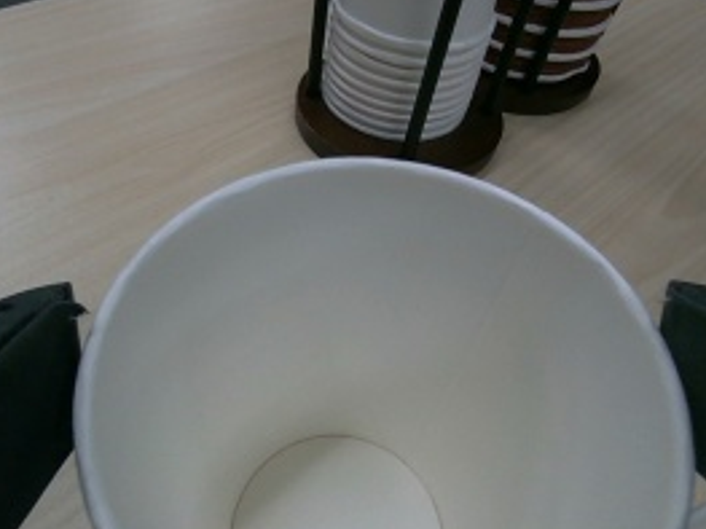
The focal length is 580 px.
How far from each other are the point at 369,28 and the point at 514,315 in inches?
6.85

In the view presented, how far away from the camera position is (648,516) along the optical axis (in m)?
0.076

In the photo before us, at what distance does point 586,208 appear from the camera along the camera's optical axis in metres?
0.286

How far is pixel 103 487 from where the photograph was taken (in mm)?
68

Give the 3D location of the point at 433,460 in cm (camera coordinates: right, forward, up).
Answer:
(2.1, 15.5, -5.2)

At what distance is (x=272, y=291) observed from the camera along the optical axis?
117mm

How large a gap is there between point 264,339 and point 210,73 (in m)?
0.232

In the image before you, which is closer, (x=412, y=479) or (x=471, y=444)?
(x=471, y=444)

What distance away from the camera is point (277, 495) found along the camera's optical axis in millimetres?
162

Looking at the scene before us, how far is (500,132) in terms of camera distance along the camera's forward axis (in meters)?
0.297

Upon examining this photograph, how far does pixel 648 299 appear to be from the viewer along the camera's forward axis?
0.254 m

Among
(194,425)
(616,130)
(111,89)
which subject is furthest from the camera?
(616,130)

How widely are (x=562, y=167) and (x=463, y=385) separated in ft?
0.676

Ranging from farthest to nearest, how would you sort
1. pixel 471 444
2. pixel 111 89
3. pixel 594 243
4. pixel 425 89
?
pixel 111 89
pixel 594 243
pixel 425 89
pixel 471 444

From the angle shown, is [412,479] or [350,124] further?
[350,124]

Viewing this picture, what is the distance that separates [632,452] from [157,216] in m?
0.205

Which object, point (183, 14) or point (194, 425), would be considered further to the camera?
point (183, 14)

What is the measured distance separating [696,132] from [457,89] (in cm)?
16.7

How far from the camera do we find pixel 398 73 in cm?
25.0

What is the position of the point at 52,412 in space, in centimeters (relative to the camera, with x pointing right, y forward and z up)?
(-4.0, 7.6, -2.0)

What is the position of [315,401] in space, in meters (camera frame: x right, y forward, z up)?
(-0.010, 0.157, -0.037)

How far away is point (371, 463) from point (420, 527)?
0.069ft

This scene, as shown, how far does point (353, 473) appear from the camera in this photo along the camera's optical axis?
16.6cm
